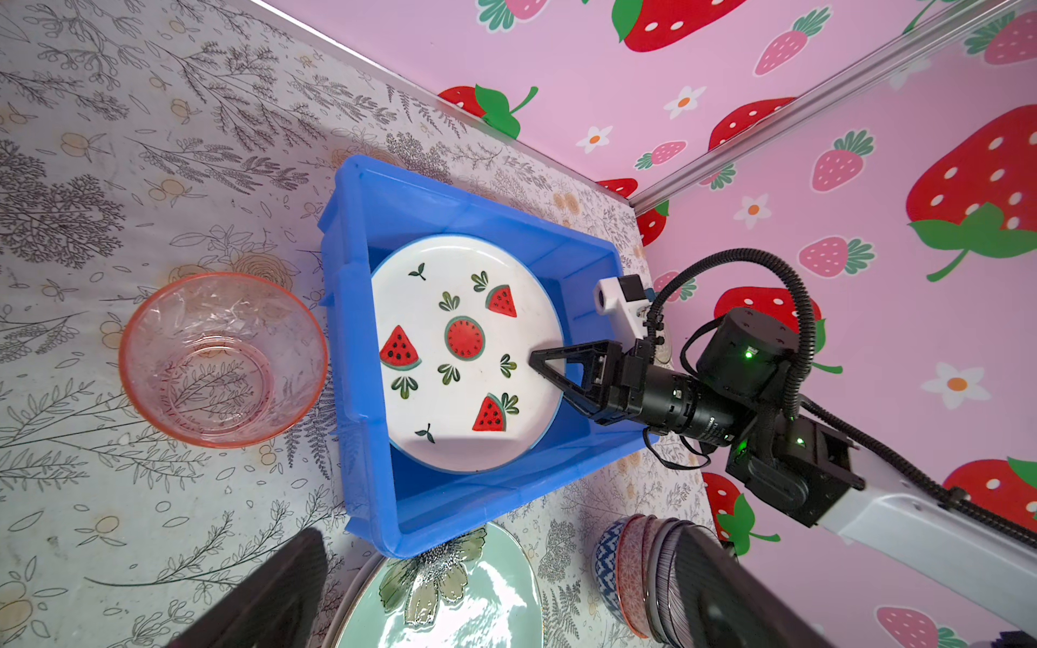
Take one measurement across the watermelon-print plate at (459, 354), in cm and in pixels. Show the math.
Physical size ≈ 20.6 cm
Edge pixels: (460, 236), (481, 470)
Size in pixels = √((481 - 460)² + (470 - 236)²) = 235 px
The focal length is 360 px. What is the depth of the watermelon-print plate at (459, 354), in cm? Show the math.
Distance from the camera = focal length · physical size / size in pixels = 360 · 20.6 / 235 = 31.6 cm
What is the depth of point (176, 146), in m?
0.264
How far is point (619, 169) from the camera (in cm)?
74.3
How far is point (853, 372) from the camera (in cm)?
61.8
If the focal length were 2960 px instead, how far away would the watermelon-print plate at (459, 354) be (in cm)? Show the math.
Distance from the camera = focal length · physical size / size in pixels = 2960 · 20.6 / 235 = 259.5 cm
